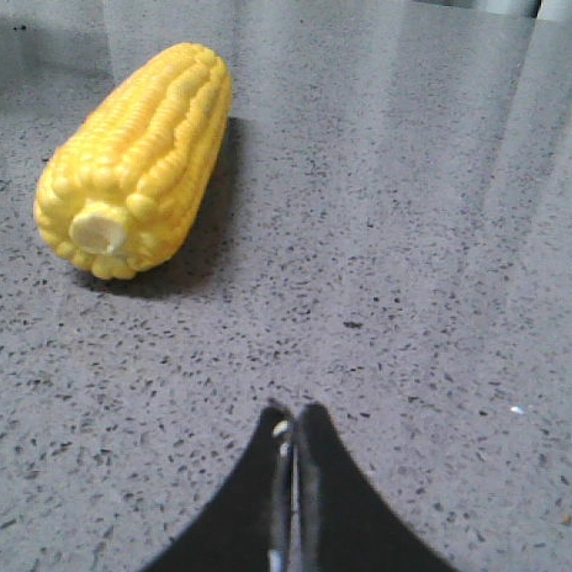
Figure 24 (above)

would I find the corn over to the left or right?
left
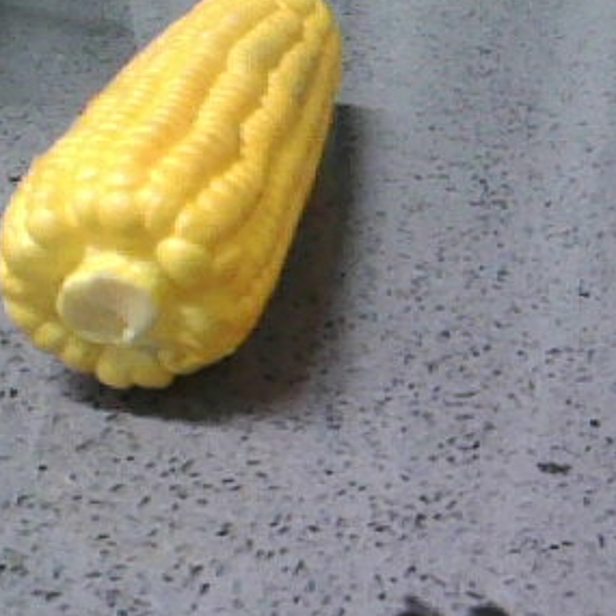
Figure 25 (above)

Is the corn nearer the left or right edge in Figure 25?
left
